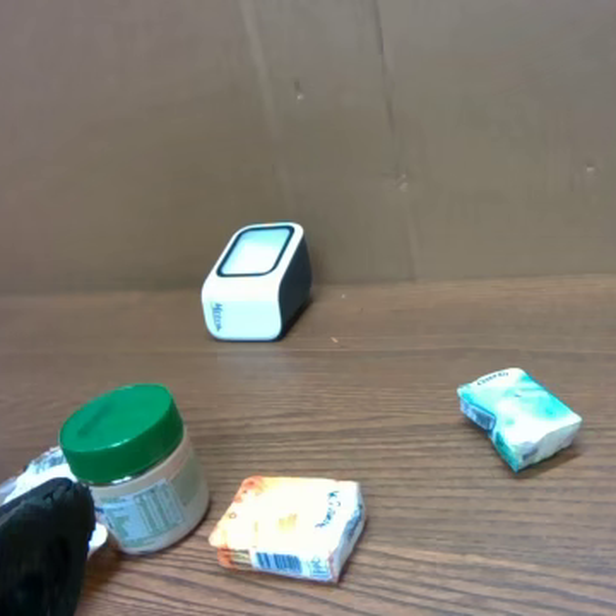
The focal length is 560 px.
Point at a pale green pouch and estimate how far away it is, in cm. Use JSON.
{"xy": [527, 421], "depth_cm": 34.6}
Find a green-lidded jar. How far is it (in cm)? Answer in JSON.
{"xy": [125, 442], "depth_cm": 30.4}
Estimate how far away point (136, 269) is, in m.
0.791
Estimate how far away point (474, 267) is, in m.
0.635
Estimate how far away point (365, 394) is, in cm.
46.0
